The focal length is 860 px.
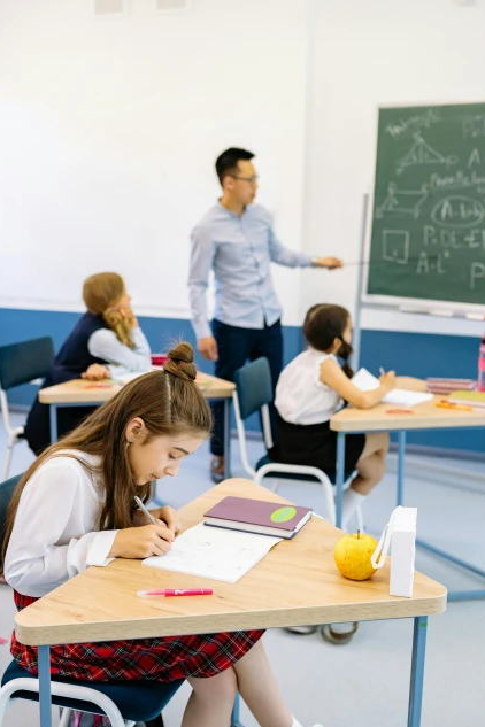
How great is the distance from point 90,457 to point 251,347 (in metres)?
2.66

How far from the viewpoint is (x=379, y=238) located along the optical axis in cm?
458

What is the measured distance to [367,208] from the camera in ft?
15.2

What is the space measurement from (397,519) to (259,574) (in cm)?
28

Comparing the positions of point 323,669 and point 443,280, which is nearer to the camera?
point 323,669

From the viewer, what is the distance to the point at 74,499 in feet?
5.58

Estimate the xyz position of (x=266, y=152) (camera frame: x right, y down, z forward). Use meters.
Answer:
(0.13, -1.21, 4.94)

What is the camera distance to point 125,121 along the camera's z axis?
5.29 meters

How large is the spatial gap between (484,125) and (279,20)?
4.47 ft

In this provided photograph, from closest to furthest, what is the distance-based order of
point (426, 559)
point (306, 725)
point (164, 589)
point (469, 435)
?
point (164, 589) < point (306, 725) < point (426, 559) < point (469, 435)

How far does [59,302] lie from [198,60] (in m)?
1.77

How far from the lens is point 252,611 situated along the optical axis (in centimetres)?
145

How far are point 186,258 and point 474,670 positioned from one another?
3267mm

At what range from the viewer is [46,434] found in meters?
3.35

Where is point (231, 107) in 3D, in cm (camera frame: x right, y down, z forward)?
(-6, -148, 499)

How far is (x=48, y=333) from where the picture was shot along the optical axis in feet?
18.6

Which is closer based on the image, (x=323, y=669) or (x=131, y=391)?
(x=131, y=391)

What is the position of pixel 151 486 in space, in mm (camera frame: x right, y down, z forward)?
(-206, 277, 1933)

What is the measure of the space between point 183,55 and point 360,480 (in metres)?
3.02

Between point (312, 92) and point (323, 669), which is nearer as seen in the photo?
point (323, 669)

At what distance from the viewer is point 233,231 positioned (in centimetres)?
424

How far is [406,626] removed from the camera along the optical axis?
284cm

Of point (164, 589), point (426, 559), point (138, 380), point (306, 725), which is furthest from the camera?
point (426, 559)
